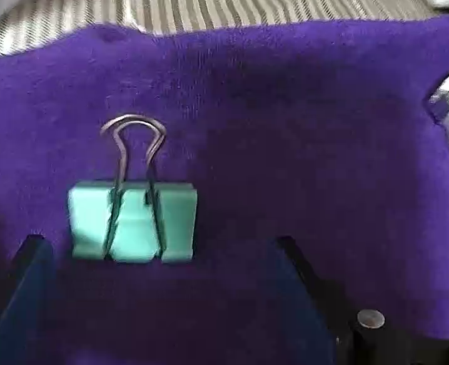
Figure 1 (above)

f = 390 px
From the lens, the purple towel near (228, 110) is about 15.8 cm away.
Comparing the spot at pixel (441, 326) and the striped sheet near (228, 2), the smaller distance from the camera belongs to the spot at pixel (441, 326).
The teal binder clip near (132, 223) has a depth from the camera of 12.2 cm.
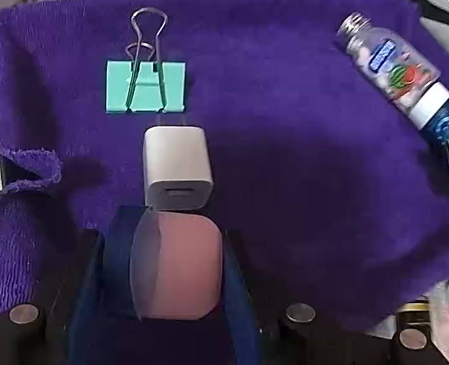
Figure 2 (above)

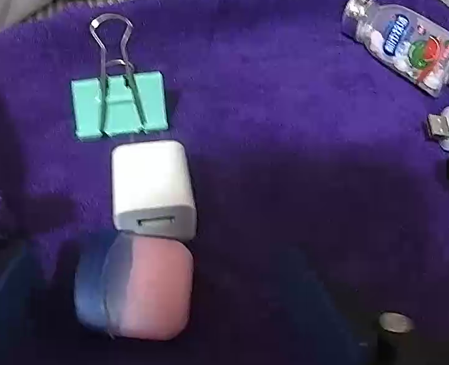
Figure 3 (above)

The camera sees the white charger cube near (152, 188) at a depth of 12.5 cm.
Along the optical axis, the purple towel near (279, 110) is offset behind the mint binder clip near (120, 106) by 2.6 cm.
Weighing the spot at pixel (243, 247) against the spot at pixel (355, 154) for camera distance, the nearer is the spot at pixel (243, 247).
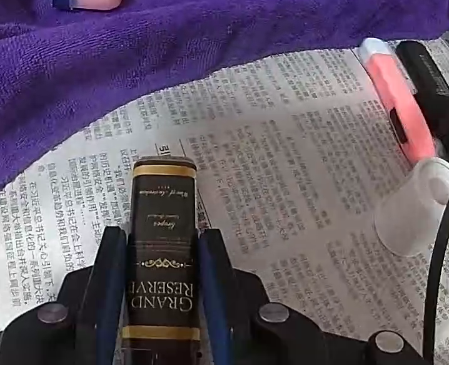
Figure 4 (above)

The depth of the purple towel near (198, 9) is 13.4 cm.
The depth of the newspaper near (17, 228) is 11.8 cm.
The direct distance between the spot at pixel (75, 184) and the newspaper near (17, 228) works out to 2.7 cm.
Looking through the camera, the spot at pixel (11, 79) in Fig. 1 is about 11.6 cm away.
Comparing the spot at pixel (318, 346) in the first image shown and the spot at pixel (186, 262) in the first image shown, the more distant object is the spot at pixel (186, 262) in the first image shown.
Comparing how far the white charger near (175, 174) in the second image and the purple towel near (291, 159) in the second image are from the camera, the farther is the purple towel.
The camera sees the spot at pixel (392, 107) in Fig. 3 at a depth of 20.3 cm.
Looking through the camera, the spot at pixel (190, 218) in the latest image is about 12.0 cm away.
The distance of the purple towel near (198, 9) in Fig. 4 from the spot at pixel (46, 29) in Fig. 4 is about 5.7 cm.
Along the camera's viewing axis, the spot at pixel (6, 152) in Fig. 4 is 11.9 cm out.
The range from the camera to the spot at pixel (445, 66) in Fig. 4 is 21.9 cm.
